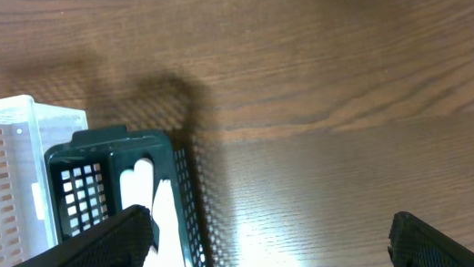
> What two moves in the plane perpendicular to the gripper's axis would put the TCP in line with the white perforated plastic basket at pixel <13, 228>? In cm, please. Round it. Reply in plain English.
The sideways and vertical offset from the gripper's axis to the white perforated plastic basket at pixel <13, 228> is 31cm left and 19cm down.
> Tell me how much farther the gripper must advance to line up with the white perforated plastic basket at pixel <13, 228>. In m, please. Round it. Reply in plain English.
The axial distance from the jaws to the white perforated plastic basket at pixel <13, 228> is 0.20m.
